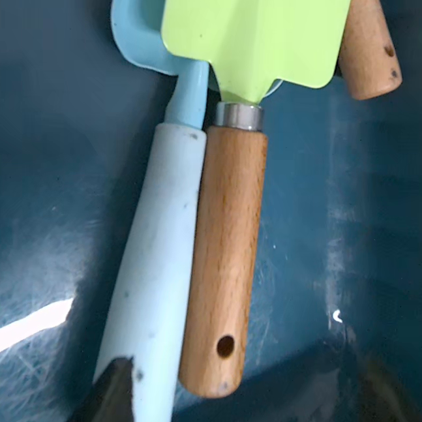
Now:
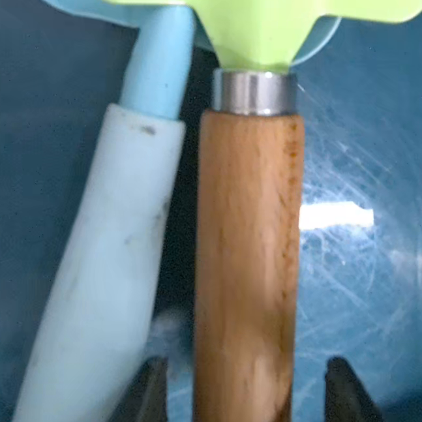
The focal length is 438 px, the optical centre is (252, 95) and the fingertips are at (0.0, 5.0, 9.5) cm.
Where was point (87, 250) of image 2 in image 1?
[158, 210]
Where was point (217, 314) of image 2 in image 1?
[217, 249]
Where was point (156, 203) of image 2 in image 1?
[196, 184]
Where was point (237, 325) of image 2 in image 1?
[229, 256]
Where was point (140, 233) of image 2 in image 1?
[189, 202]
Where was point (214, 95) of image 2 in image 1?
[218, 118]
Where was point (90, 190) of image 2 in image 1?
[152, 175]
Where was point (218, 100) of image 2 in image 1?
[221, 121]
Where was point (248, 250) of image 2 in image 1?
[239, 209]
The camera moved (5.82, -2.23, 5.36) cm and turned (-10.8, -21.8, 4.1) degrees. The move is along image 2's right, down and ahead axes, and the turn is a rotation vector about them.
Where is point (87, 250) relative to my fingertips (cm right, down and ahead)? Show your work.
In image 1: (158, 210)
Lens distortion: small
Without the rotation = (158, 210) rotated by (10.8, 21.8, -4.1) degrees = (333, 124)
Disparity in x = 333 - 87 = 246 px
Pixels from centre = 333 - 252 = 81 px
Depth = (focal length * move right - pixels from centre * move ahead) / disparity = (438 * 5.82 - 81 * 5.36) / 246 = (2549.16 - 434.16) / 246 = 2115 / 246 = 8.6 cm
Right of the camera: about -3.2 cm
Down from the camera: about 2.9 cm
From the fingertips = (right, down, depth) - fingertips = (-3.2, 2.9, 8.6) - (0.0, 5.0, 9.5) = (-3.2, -2.1, -0.9) cm
If I closed now, would that point be between the fingertips? no
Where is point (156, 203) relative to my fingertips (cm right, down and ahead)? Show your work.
In image 1: (196, 184)
Lens distortion: small
Without the rotation = (196, 184) rotated by (10.8, 21.8, -4.1) degrees = (369, 98)
Disparity in x = 369 - 156 = 213 px
Pixels from centre = 369 - 252 = 117 px
Depth = (focal length * move right - pixels from centre * move ahead) / disparity = (438 * 5.82 - 117 * 5.36) / 213 = (2549.16 - 627.12) / 213 = 1922.04 / 213 = 9.0 cm
Right of the camera = (x - centre x) * depth / focal length = (156 - 252) * 9.0 / 438 = -2.0 cm
Down from the camera = (y - centre y) * depth / focal length = (203 - 95) * 9.0 / 438 = 2.2 cm
From the fingertips = (right, down, depth) - fingertips = (-2.0, 2.2, 9.0) - (0.0, 5.0, 9.5) = (-2.0, -2.8, -0.5) cm
If I closed now, would that point be between the fingertips? no
